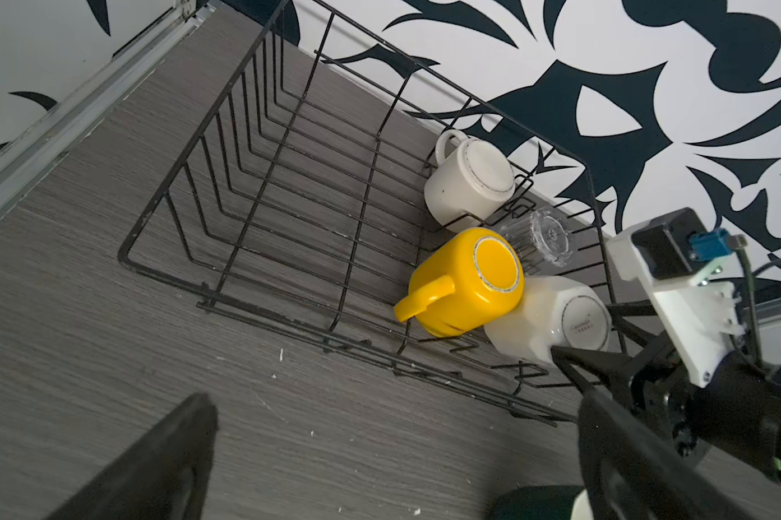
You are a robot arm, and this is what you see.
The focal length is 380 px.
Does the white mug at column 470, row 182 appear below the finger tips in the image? No
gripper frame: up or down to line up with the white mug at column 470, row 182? Down
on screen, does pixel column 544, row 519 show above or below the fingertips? Below
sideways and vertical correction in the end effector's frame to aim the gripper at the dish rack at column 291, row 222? Left by 10 centimetres / down by 11 centimetres
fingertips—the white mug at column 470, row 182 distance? 34 centimetres
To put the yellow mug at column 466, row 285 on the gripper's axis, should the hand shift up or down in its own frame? Down
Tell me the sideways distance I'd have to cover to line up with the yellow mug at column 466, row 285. Right by 7 centimetres
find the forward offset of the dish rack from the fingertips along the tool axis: 29 centimetres
